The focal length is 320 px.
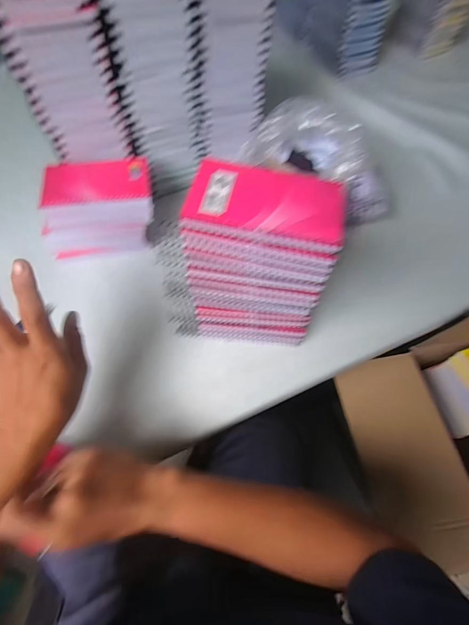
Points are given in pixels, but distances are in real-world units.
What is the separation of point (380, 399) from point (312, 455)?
0.543 feet

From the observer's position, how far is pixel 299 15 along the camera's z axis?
0.739 m

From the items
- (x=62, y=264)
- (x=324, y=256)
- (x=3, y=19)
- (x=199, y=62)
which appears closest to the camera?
(x=324, y=256)

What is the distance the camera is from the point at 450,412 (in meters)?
0.593

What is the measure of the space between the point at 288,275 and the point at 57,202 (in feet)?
0.991

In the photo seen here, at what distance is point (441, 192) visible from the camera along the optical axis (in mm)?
558

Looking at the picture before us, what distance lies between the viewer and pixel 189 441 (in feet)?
1.147

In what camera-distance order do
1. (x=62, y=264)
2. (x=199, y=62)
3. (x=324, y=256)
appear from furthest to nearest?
(x=62, y=264), (x=199, y=62), (x=324, y=256)

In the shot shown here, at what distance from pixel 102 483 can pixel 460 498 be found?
0.487m

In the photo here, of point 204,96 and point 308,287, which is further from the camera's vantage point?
point 204,96

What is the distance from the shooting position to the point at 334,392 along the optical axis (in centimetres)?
51.0

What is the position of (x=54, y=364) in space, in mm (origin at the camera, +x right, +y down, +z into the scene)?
(-153, 45, 269)

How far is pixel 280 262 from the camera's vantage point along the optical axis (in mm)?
265

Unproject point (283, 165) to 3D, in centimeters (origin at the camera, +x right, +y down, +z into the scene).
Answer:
(7.6, -22.7, 48.6)

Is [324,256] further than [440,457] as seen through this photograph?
No

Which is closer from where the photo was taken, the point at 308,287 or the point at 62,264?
the point at 308,287

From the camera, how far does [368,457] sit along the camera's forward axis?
0.538m

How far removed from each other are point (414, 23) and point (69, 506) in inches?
46.43

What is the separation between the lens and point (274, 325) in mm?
376

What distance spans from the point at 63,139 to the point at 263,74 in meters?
0.273

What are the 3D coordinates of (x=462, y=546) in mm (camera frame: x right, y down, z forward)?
(318, 326, 439)

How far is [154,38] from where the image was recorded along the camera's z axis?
0.347 m

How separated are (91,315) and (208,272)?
224 millimetres
